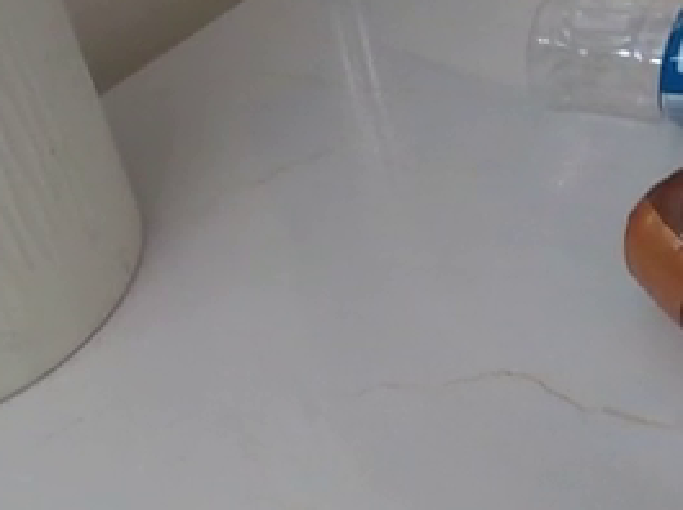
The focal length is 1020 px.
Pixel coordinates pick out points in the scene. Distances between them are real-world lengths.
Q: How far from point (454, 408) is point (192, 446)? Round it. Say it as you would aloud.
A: twelve centimetres
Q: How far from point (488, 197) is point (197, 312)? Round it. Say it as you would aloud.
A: sixteen centimetres
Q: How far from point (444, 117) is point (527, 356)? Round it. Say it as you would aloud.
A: twenty centimetres
